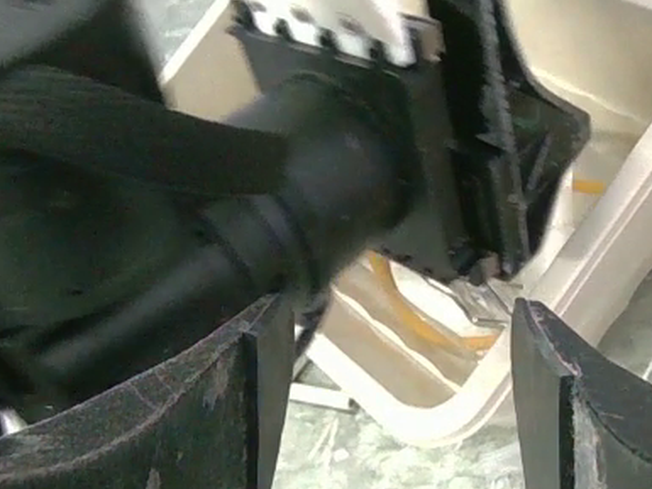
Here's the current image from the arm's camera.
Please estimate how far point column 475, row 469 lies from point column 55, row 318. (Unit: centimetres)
It comes to 31 cm.

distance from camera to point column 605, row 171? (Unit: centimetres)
About 40 cm from the camera.

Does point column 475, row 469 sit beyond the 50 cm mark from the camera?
No

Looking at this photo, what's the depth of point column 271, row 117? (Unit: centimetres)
Depth: 21 cm.

